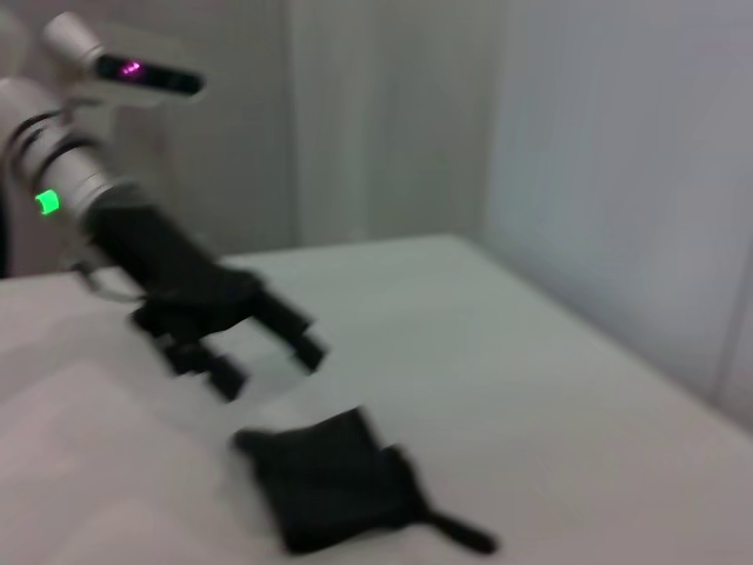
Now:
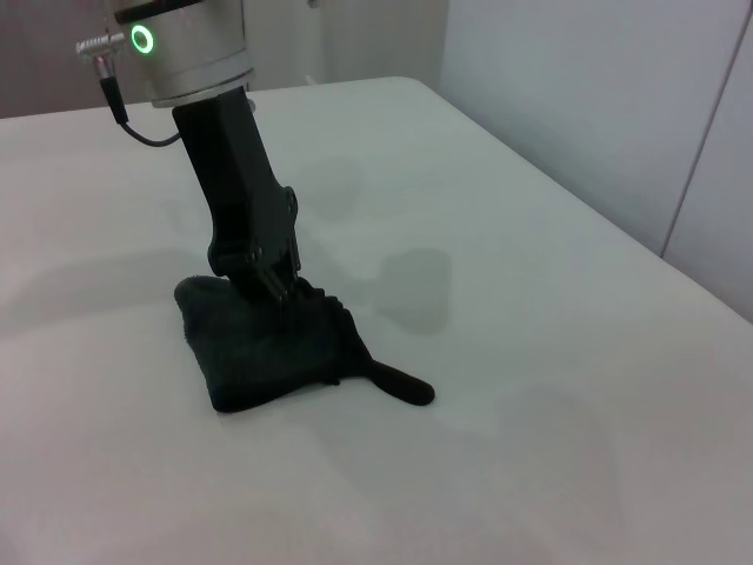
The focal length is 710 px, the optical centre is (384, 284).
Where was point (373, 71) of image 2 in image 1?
[418, 228]
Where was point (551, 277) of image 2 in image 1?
[605, 424]
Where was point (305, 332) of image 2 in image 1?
[371, 476]
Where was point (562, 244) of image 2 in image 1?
[614, 392]
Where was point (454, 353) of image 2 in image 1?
[516, 500]
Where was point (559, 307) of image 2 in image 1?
[616, 455]
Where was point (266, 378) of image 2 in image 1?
[335, 522]
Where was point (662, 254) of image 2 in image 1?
[713, 404]
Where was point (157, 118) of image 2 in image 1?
hidden
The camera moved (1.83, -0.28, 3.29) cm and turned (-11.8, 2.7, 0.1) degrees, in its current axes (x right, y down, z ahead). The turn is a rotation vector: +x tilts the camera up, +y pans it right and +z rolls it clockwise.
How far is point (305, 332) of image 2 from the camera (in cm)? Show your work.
Match in image 1: (371, 476)
Lens distortion: small
Without the rotation = (371, 476) rotated by (11.8, -2.7, -0.1) degrees = (339, 326)
Disparity in x = 339 - 305 = 34 px
Pixels from centre = 339 - 384 = -45 px
Depth = (focal length * move right - pixels from centre * move ahead) / disparity = (710 * 1.83 - (-45) * 3.29) / 34 = (1299.3 - (-148.05)) / 34 = 1447.35 / 34 = 42.6 cm
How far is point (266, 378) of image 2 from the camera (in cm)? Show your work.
Match in image 1: (335, 522)
Lens distortion: small
Without the rotation = (335, 522) rotated by (11.8, -2.7, -0.1) degrees = (304, 369)
Disparity in x = 304 - 266 = 38 px
Pixels from centre = 304 - 384 = -80 px
Depth = (focal length * move right - pixels from centre * move ahead) / disparity = (710 * 1.83 - (-80) * 3.29) / 38 = (1299.3 - (-263.2)) / 38 = 1562.5 / 38 = 41.1 cm
